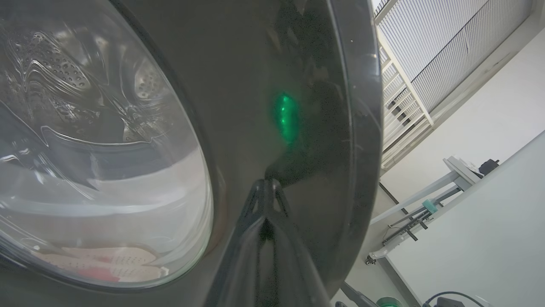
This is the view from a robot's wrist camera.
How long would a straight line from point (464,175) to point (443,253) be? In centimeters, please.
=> ~49.1 centimeters
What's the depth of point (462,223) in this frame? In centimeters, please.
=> ~114.4 centimeters
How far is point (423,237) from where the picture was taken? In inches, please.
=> ~50.0 inches
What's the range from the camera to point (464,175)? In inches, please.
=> ~48.7 inches
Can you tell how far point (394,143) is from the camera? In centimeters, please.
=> ~252.0 centimeters
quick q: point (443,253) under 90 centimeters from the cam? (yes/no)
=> no
